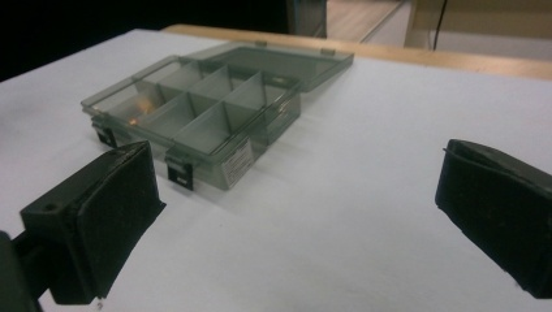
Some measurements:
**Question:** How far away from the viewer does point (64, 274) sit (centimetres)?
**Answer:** ~6 centimetres

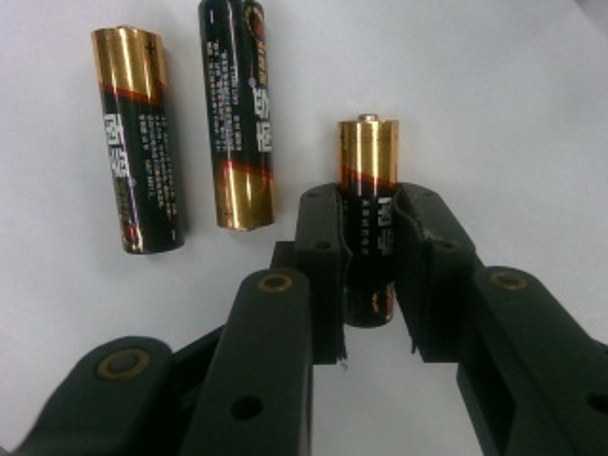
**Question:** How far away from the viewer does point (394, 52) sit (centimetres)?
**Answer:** ~10 centimetres

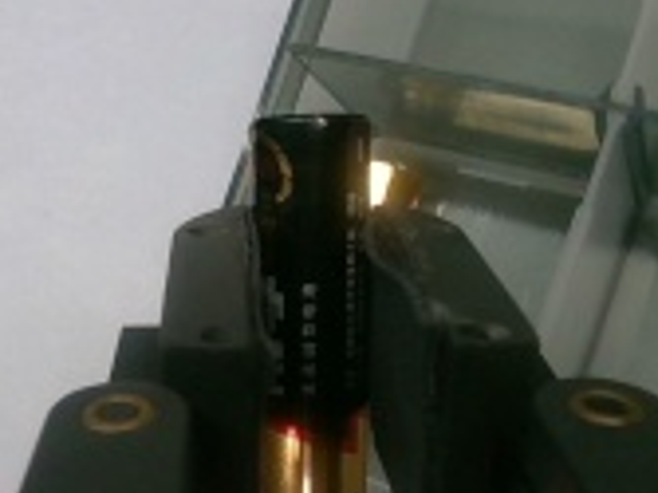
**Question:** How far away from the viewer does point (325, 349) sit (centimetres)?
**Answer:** ~9 centimetres

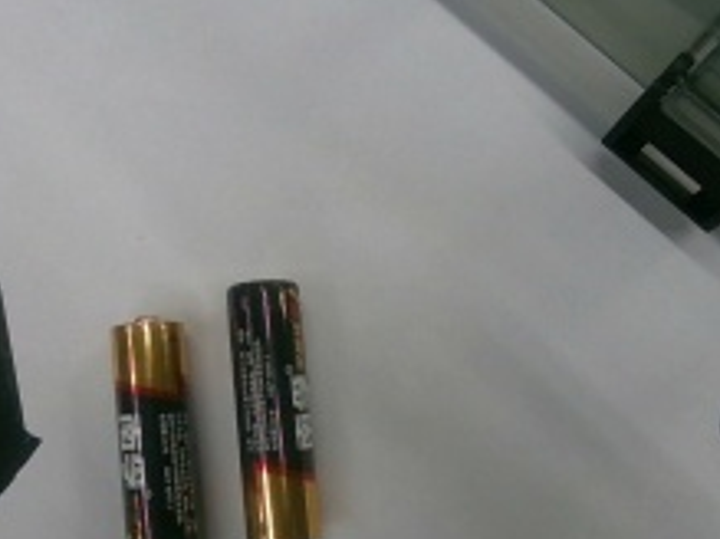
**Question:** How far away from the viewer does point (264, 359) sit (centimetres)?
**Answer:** ~13 centimetres

